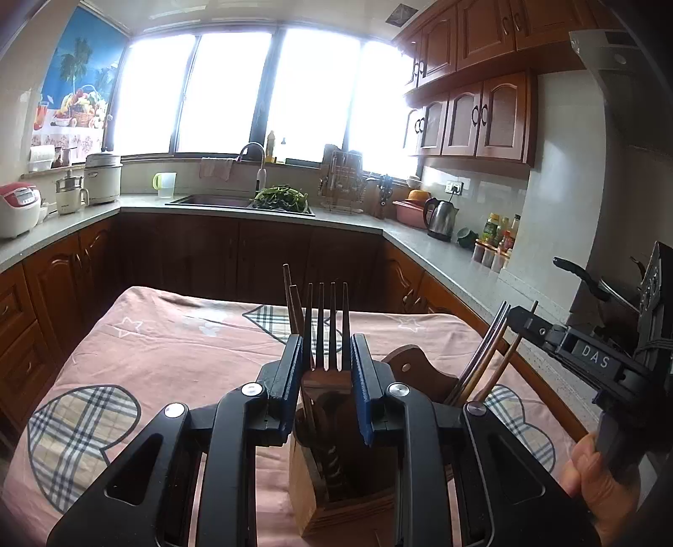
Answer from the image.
Q: Could you tell me how far apart the wooden holder near (337, 484) and the fork near (327, 379) really are (centimetres)?
A: 8.1
Q: Of the pink tablecloth near (168, 358) and the fork near (327, 379), which sits deeper in the scene?
A: pink tablecloth
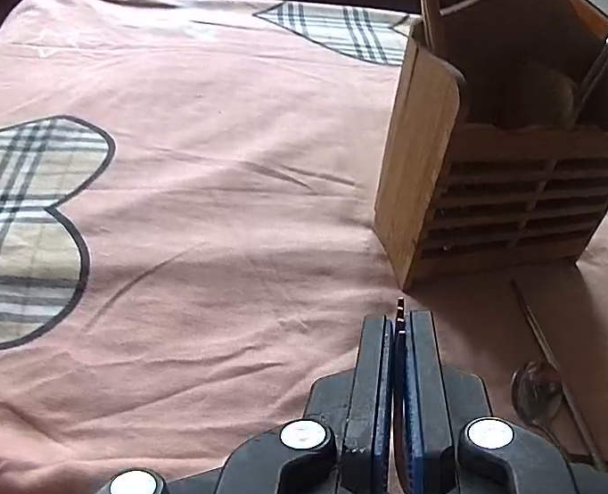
Q: Could you tell me how far apart the point at (341, 50) and the pink cloth near (168, 228) really are (centimetres)?
A: 30.7
Q: Of the slatted wooden utensil holder near (506, 175) and the pink cloth near (168, 228), which sits deeper in the scene?
A: pink cloth
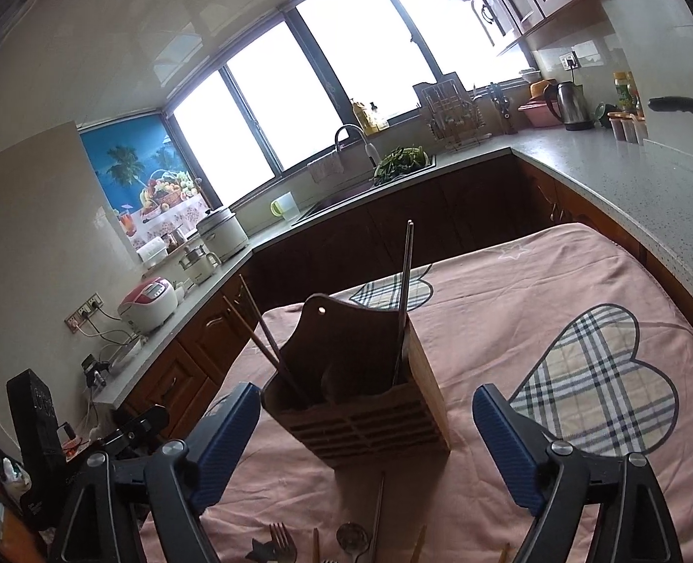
Q: Could you tell me how far apart the point at (352, 246) and the pink rice cooker near (148, 303) really are (centimetres)?
A: 103.6
Q: Of the pink rice cooker near (148, 303) and the point at (209, 93), which sits deeper in the scene?
A: point at (209, 93)
